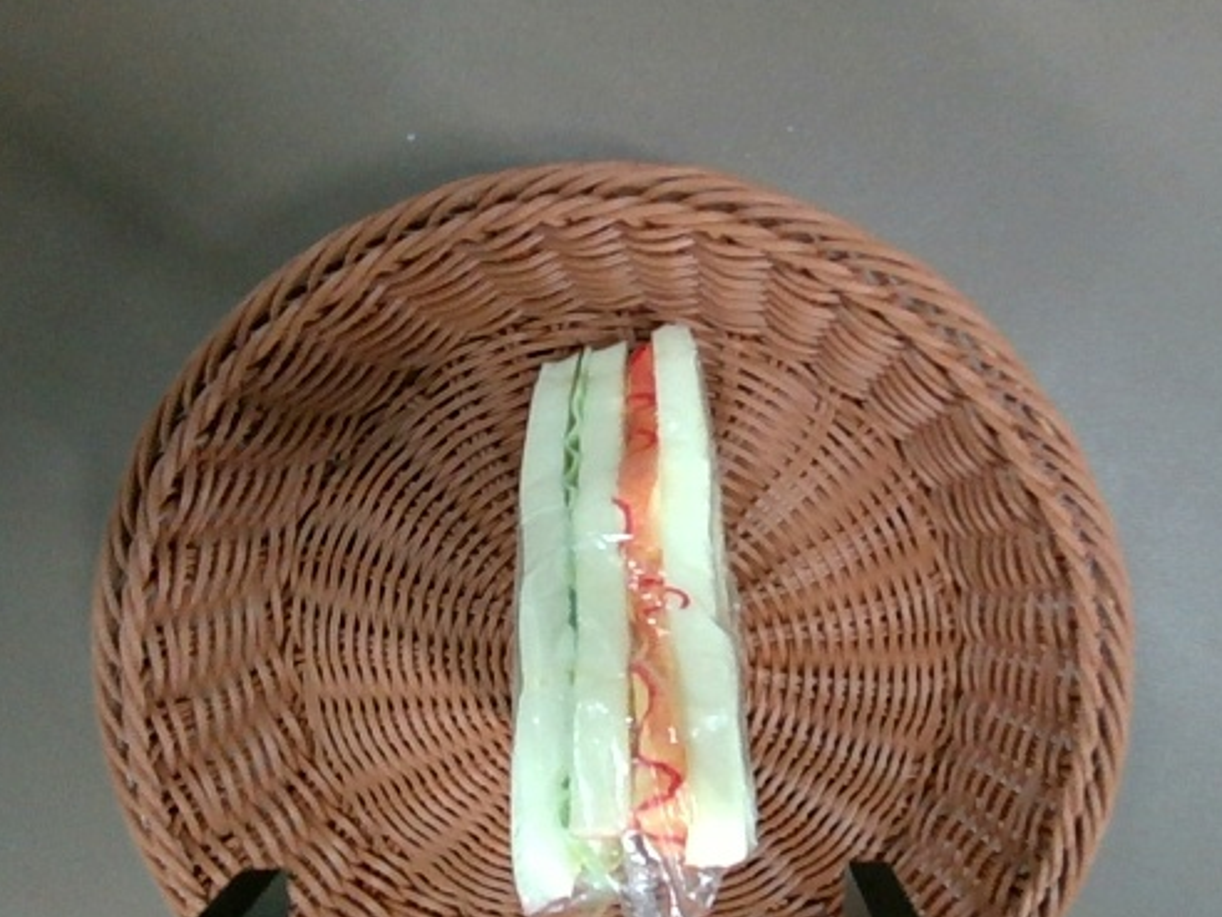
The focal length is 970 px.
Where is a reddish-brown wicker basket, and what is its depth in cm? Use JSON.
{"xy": [304, 587], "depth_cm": 30.7}
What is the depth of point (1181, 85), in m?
0.291
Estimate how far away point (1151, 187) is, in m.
0.296
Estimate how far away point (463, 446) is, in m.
0.298
